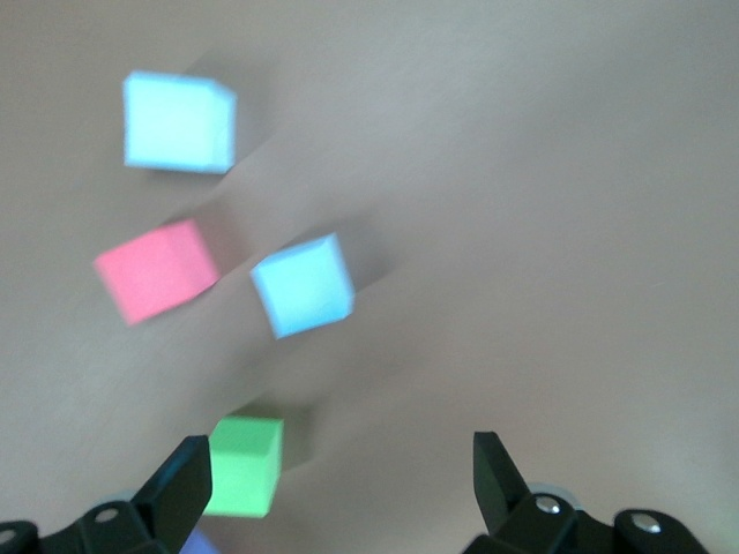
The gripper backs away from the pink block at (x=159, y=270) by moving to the right.
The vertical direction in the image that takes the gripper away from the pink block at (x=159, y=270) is down.
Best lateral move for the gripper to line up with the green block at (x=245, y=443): left.
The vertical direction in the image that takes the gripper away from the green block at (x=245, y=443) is up.
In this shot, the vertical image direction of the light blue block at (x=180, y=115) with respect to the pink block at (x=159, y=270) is up.
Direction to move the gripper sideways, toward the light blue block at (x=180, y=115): left.
